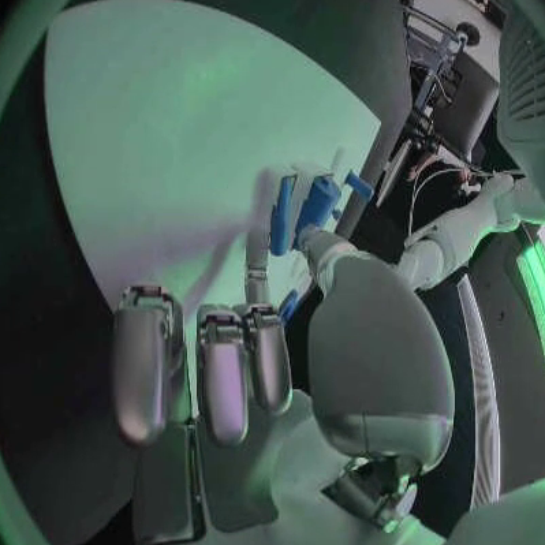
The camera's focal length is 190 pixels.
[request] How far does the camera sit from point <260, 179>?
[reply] 12 cm
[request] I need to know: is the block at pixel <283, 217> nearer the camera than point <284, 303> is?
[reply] Yes
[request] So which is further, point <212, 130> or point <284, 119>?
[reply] Point <284, 119>
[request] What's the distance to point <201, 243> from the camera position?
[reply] 11 cm
